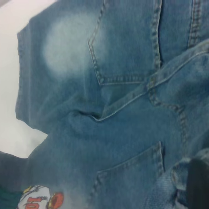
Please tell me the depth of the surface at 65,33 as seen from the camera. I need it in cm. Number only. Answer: 42.3
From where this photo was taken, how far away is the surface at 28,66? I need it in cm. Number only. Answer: 49.9
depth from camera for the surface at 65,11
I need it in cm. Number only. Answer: 41.9
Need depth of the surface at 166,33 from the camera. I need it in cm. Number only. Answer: 32.3
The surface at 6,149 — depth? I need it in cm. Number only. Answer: 63.2
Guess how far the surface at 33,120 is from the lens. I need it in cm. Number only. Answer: 49.3
